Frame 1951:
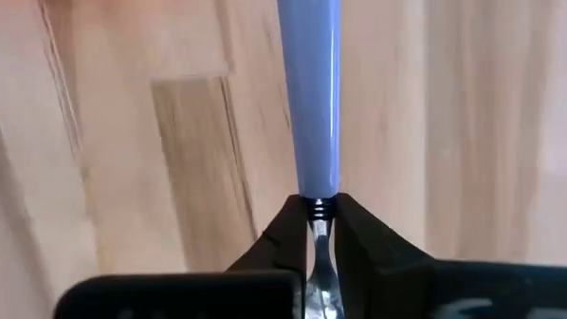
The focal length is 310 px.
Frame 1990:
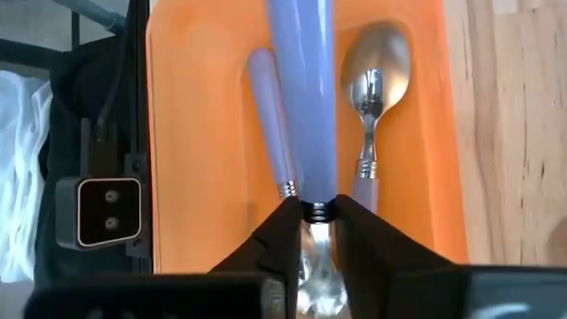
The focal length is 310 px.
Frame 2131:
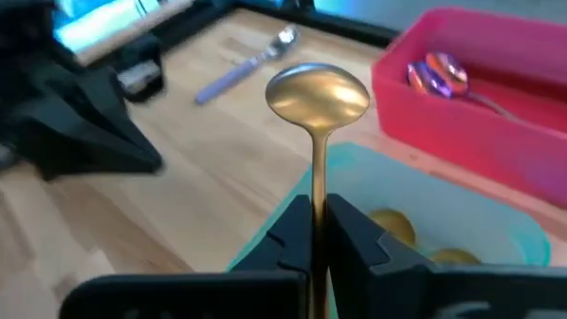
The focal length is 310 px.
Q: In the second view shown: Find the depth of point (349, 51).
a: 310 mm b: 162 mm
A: b
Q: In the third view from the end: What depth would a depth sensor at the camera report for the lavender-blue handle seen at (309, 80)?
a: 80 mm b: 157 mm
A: a
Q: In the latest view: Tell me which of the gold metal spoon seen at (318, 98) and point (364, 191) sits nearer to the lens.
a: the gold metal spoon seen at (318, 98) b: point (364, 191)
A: a
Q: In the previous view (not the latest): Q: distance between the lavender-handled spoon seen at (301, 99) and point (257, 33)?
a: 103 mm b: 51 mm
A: a
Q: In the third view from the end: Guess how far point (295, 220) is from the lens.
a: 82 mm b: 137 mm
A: a
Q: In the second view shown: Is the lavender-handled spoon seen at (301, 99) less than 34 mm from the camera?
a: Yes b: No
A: b
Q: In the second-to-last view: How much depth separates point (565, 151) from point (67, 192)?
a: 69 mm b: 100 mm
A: a
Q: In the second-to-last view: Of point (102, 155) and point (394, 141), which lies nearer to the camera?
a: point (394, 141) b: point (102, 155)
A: a
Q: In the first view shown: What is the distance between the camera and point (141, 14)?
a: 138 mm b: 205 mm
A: a
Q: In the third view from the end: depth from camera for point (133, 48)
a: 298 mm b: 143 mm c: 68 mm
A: b
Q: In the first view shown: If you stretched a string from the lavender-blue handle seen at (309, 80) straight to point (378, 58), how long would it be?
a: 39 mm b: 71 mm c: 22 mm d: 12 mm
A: b
